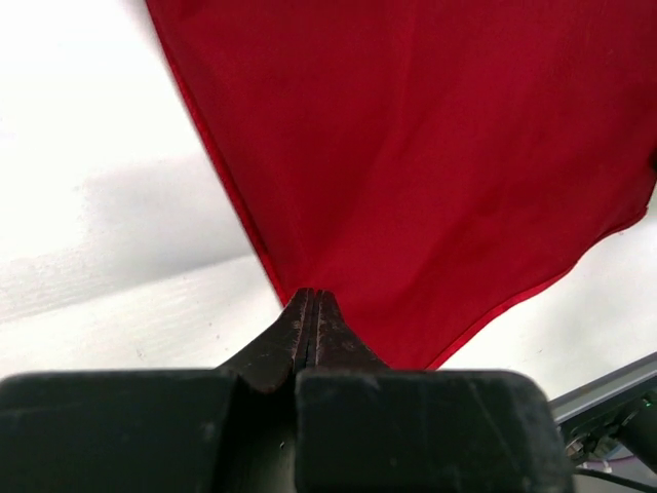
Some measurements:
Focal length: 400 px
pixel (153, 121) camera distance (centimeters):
13.0
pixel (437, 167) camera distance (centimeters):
18.1
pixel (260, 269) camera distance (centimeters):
17.2
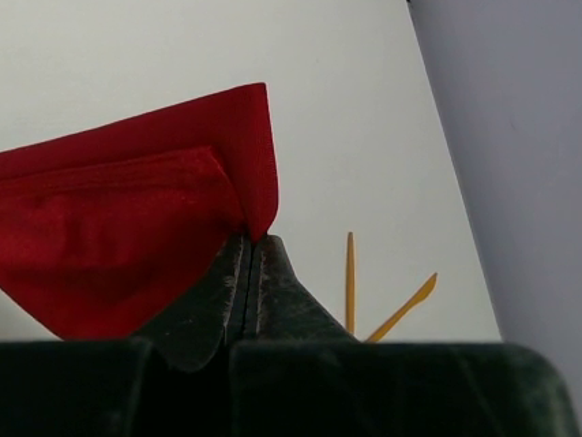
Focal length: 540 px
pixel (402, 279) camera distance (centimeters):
64.3
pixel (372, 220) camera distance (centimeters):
62.9
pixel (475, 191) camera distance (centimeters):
77.6
